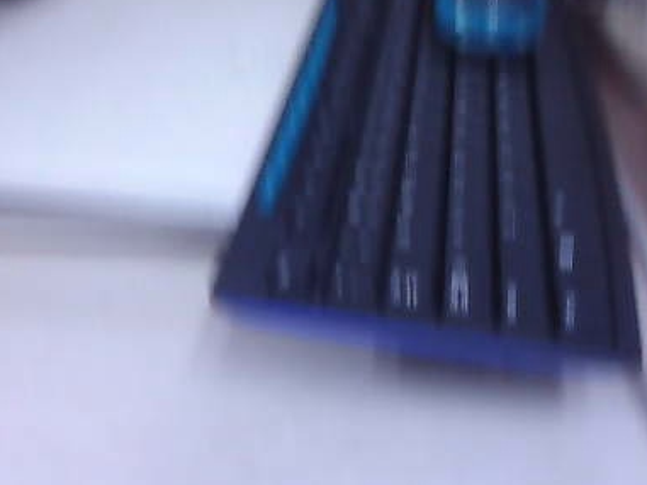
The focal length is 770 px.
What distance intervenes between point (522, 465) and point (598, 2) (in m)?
0.374

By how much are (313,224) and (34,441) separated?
0.442 ft

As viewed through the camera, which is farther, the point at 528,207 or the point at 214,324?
the point at 214,324

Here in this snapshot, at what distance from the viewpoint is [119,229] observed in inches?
14.88

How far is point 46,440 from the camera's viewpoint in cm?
30.2

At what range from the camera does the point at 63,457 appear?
0.295 meters

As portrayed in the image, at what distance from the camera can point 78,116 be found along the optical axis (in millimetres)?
390

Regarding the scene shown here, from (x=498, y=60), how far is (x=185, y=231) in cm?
17.1

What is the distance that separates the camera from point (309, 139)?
12.50 inches

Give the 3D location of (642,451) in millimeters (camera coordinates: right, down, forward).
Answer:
(116, 76, 278)

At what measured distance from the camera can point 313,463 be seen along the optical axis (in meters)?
0.284

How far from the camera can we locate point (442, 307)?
252mm

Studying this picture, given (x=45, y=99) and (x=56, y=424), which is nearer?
(x=56, y=424)

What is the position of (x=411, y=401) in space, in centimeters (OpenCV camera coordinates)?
(3.5, 6.2, 30.3)

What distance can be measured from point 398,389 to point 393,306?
0.070 m

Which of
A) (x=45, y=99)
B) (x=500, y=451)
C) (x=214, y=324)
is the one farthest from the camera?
(x=45, y=99)

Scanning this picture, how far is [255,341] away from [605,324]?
150mm

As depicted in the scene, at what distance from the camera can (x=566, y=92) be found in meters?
0.351

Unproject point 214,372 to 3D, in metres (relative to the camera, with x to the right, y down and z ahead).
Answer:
(-0.044, 0.053, 0.323)

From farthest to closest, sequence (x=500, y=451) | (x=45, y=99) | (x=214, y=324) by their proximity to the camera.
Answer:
1. (x=45, y=99)
2. (x=214, y=324)
3. (x=500, y=451)

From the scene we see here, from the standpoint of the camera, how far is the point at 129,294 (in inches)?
14.41

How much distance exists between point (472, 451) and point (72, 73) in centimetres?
29.3

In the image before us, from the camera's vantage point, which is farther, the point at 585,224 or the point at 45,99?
the point at 45,99
